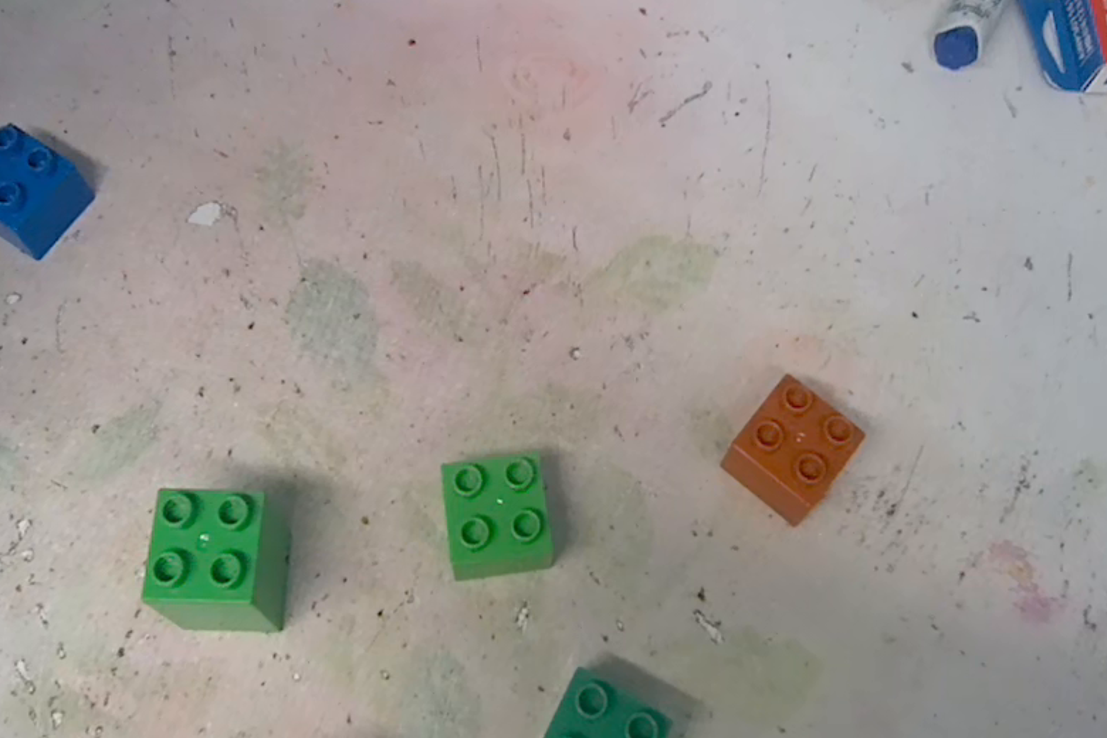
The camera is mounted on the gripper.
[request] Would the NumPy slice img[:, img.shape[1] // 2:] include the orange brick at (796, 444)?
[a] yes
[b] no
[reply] a
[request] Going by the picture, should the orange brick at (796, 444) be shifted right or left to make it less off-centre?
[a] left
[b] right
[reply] a
